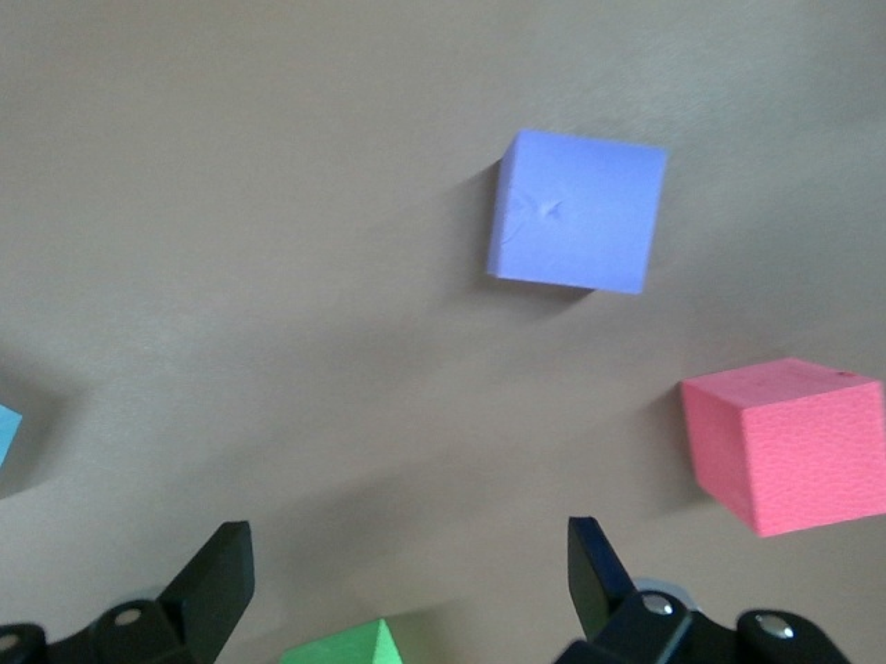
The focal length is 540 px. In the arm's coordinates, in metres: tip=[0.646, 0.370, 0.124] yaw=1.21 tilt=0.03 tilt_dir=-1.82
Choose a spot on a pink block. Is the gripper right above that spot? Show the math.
Pink block: at (785, 432)
Spot straight below the gripper: (430, 417)
Offset right in the picture ≈ 0.157 m
Offset up in the picture ≈ 0.008 m, after correcting for the viewing angle (in raw pixels, the point is below the landing spot)
Picture right, in the arm's axes = (cos(yaw), sin(yaw)) = (cos(1.21), sin(1.21)) = (0.353, 0.936)
Picture up, in the arm's axes = (-sin(yaw), cos(yaw)) = (-0.936, 0.353)
Move = offset right × picture right + offset up × picture up = 0.157 × (0.353, 0.936) + 0.008 × (-0.936, 0.353) = (0.048, 0.150) m
Goal = tip + move = (0.646, 0.370) + (0.048, 0.150) = (0.694, 0.520) m
Distance to move = √(0.048² + 0.150²) = 0.157 m
Lined up (within 0.02 m)? 0.157 ≥ 0.02, so no
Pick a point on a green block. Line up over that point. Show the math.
Green block: at (367, 643)
Spot straight below the gripper: (430, 417)
Offset right in the picture ≈ -0.034 m
Offset up in the picture ≈ -0.120 m
Picture right, in the arm's axes = (cos(yaw), sin(yaw)) = (cos(1.21), sin(1.21)) = (0.353, 0.936)
Picture up, in the arm's axes = (-sin(yaw), cos(yaw)) = (-0.936, 0.353)
Move = offset right × picture right + offset up × picture up = -0.034 × (0.353, 0.936) + (-0.120) × (-0.936, 0.353) = (0.100, -0.074) m
Goal = tip + move = (0.646, 0.370) + (0.100, -0.074) = (0.746, 0.296) m
Distance to move = √(0.100² + (-0.074)²) = 0.124 m
Already lined up (within 0.02 m)? 0.124 ≥ 0.02, so no
